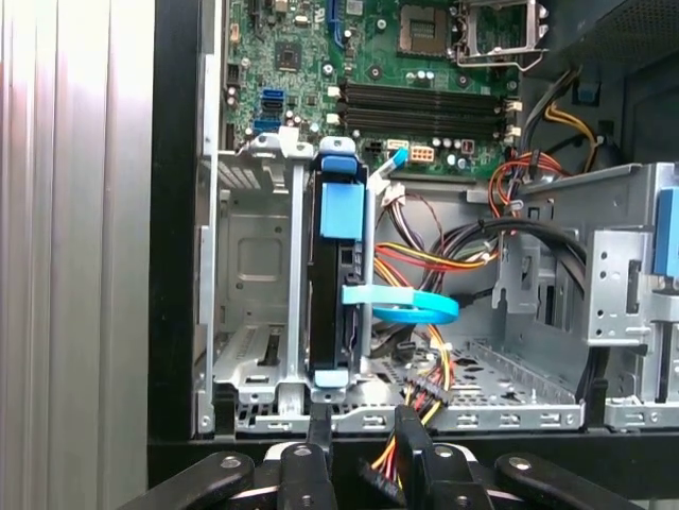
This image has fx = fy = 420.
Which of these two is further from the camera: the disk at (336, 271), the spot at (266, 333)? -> I'd go with the spot at (266, 333).
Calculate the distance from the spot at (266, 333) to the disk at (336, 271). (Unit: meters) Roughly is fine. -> Roughly 0.14 meters in a straight line.
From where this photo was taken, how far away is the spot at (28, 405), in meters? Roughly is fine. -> Looks like 0.34 meters.
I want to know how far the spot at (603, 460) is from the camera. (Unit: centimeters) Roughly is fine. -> Approximately 21 centimeters.
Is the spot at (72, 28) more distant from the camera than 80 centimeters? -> No.
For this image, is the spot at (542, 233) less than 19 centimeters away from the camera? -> No.
